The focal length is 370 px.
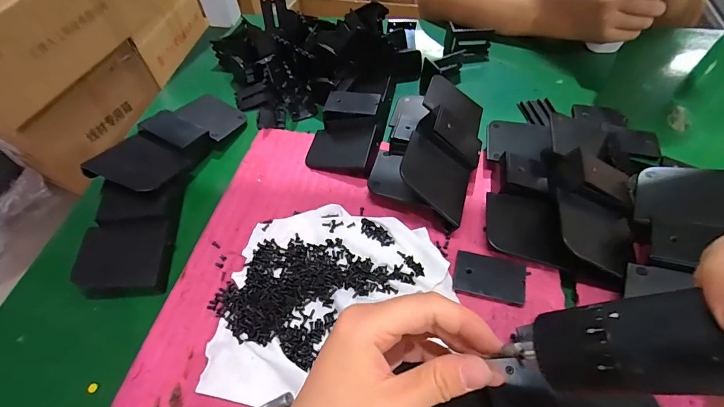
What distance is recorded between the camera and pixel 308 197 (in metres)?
0.368

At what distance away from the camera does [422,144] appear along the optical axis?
331 mm

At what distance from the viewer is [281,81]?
475 mm

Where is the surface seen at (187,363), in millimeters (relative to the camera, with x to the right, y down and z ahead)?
(-132, 122, 283)

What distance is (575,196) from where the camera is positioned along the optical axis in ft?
0.989

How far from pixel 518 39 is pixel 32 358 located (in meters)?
0.650

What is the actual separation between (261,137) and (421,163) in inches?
7.79

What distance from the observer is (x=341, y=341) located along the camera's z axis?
19.4 cm

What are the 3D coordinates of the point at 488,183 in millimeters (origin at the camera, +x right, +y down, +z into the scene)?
(125, -20, 369)

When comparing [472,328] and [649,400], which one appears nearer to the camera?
[472,328]

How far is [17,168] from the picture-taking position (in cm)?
150.9

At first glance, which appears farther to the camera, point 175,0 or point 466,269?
point 175,0

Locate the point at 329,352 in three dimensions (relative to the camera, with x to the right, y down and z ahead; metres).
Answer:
(-0.017, 0.079, 0.198)

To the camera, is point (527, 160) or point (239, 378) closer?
point (239, 378)

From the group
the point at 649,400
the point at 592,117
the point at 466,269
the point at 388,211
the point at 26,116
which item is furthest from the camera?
the point at 26,116

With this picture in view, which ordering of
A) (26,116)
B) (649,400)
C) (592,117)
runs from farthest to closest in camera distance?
1. (26,116)
2. (592,117)
3. (649,400)

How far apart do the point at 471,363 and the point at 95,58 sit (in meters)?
1.473

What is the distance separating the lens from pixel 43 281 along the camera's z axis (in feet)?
1.080

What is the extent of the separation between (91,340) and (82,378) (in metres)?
0.030

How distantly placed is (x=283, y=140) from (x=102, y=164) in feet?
0.575

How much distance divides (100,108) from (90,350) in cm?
140.3

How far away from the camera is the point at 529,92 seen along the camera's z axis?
0.457 metres

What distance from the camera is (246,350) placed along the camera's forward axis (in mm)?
284
